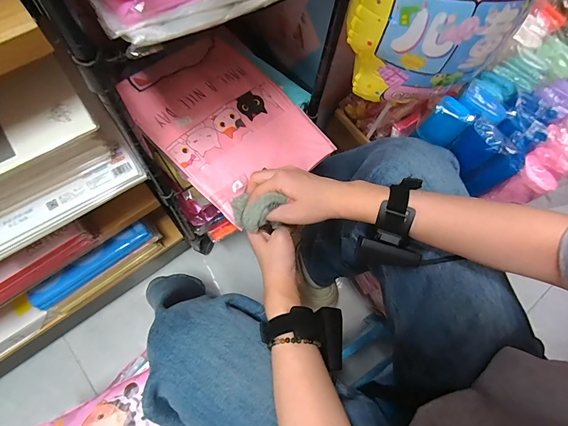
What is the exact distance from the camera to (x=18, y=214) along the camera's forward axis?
0.393 metres

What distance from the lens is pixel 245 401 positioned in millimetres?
329

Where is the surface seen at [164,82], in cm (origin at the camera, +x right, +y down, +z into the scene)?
(-17.0, -18.5, 48.8)

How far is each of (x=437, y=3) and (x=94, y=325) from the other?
2.886 feet

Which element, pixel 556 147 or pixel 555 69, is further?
pixel 555 69

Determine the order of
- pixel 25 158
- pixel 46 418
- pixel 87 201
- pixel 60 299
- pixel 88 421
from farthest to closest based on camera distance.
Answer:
pixel 46 418
pixel 60 299
pixel 88 421
pixel 87 201
pixel 25 158

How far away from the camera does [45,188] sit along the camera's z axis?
39.7 cm

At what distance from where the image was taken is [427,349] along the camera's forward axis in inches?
17.11

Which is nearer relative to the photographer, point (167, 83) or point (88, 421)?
point (167, 83)

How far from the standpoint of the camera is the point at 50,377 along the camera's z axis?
75.3 cm

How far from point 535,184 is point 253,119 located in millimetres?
385

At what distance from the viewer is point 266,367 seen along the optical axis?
0.352 meters

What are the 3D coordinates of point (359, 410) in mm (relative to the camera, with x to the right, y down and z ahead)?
(93, 243, 421)

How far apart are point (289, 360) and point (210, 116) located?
32.8 centimetres

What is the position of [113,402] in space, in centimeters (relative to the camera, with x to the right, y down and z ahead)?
(-28.9, 32.2, 58.3)

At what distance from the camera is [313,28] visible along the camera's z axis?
51.2cm

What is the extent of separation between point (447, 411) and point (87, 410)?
1.830 feet

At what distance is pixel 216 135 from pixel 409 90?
0.254m

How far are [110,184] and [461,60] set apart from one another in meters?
0.433

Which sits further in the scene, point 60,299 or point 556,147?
point 60,299

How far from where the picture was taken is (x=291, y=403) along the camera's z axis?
0.321 metres

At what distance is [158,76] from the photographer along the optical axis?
49.0 cm

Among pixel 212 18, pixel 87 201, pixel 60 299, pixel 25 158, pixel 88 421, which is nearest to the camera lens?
pixel 212 18
